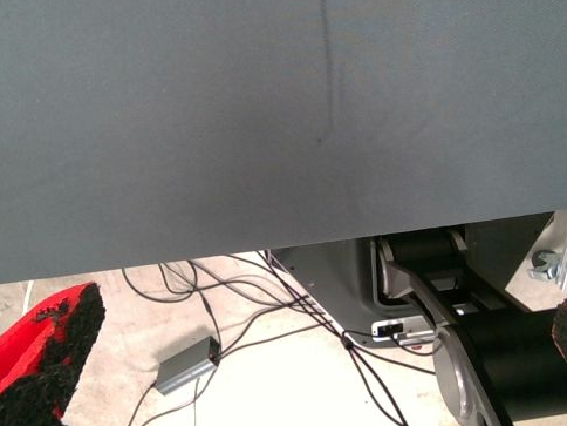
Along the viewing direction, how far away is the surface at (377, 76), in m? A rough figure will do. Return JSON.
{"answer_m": 0.24}

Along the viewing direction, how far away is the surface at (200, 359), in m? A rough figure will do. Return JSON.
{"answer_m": 1.31}

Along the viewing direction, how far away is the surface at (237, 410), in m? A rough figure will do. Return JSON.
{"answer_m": 1.40}

